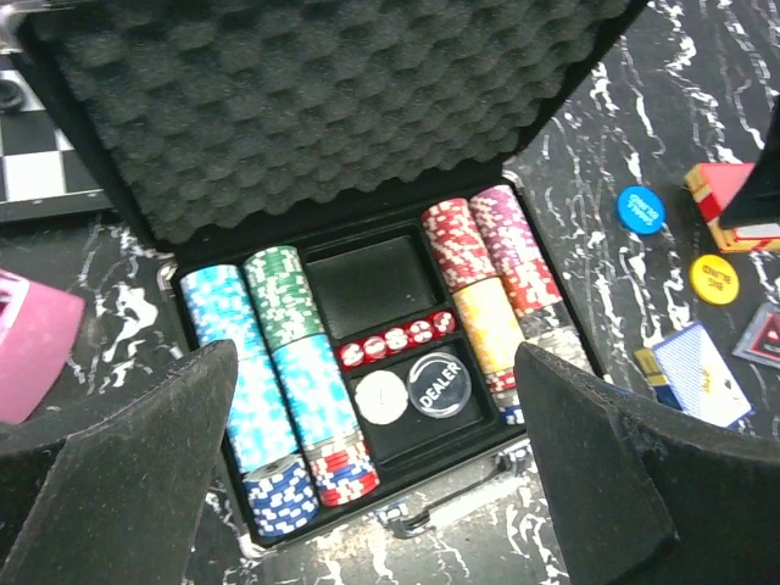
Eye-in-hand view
how much left or right till im lined up with the dealer button seen at (439,384)
(Unit: centimeters) A rough figure will do. Format: JSON Positive means right. -> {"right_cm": 5}
What's the approach distance from the fingertips to the dealer button seen at (439,384), in centimeters? A rough figure will do. Format: JSON -> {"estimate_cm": 10}
